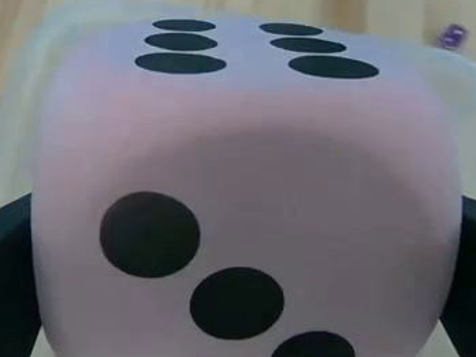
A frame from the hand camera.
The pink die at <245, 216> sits 4.0 cm from the gripper's fingertips.
